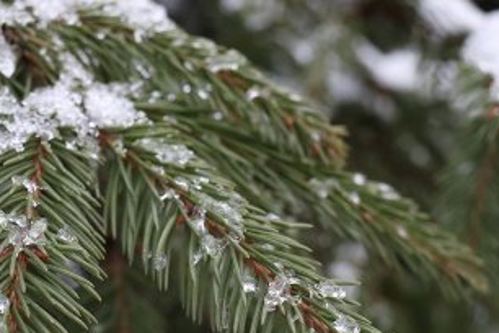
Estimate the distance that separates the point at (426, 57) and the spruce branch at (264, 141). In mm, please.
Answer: ~177 millimetres
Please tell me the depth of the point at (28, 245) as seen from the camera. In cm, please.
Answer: ~31.0 centimetres
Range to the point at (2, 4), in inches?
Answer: ~14.1 inches
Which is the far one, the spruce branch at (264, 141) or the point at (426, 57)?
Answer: The point at (426, 57)
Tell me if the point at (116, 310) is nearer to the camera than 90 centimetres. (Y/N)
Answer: Y
